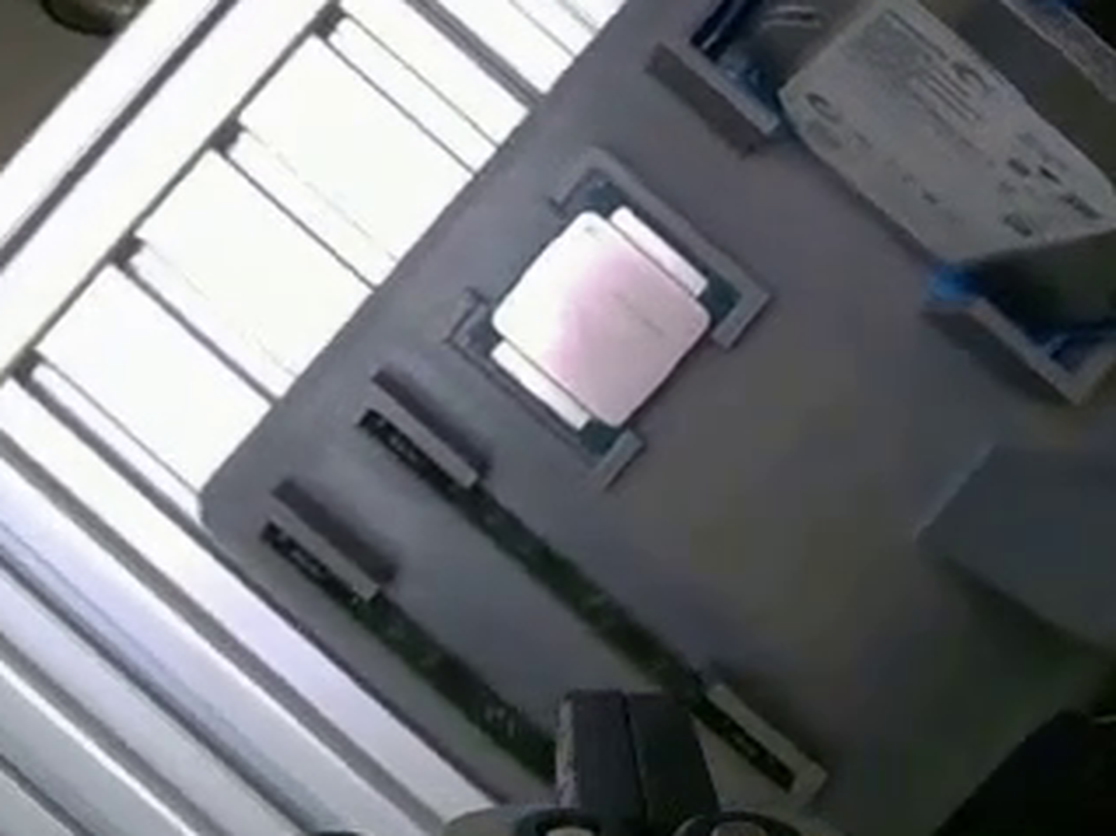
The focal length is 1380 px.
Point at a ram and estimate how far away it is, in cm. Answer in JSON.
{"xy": [575, 578], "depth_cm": 34.7}
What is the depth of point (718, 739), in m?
0.331
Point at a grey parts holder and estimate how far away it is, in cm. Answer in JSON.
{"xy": [907, 505], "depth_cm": 34.6}
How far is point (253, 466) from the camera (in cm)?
35.0
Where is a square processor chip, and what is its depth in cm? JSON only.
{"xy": [599, 313], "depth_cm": 33.3}
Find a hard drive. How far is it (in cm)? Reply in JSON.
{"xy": [991, 141], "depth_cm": 24.9}
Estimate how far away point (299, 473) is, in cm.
34.8
